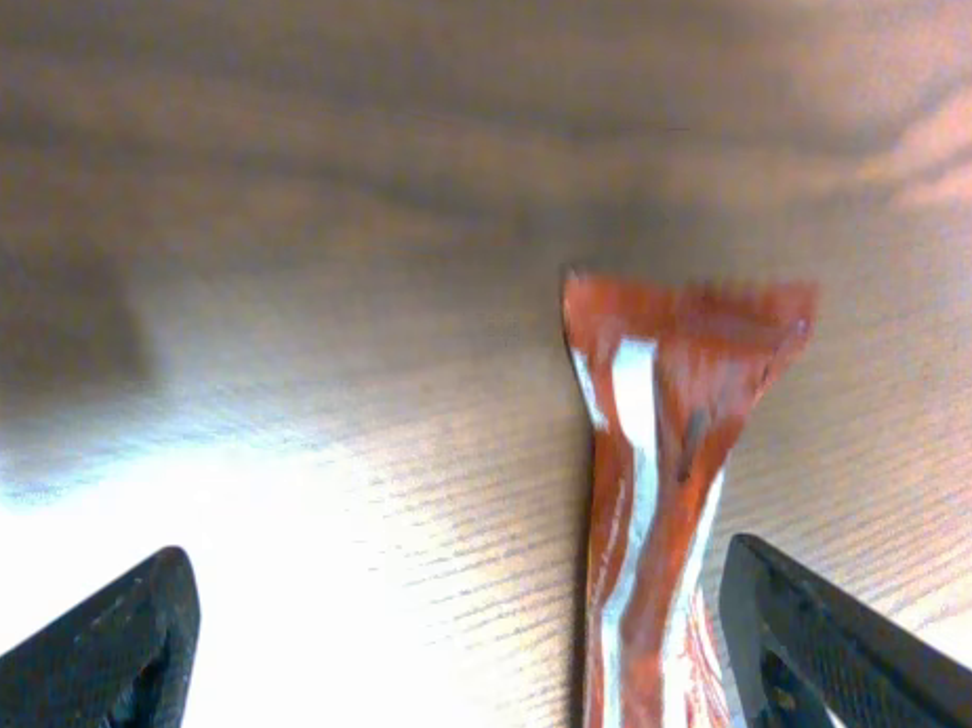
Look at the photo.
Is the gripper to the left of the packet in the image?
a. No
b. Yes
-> b
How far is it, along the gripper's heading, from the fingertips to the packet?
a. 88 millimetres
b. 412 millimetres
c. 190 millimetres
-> a
